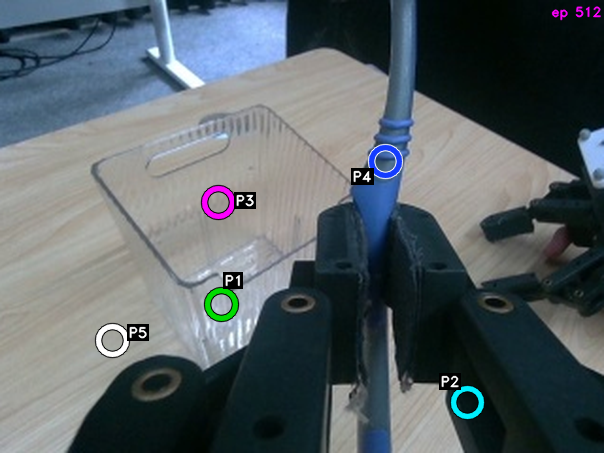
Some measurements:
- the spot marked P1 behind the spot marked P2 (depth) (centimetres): 14
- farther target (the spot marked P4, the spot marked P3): spot marked P3
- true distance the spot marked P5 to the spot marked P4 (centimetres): 25
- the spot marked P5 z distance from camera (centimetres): 27
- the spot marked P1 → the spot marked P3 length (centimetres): 10
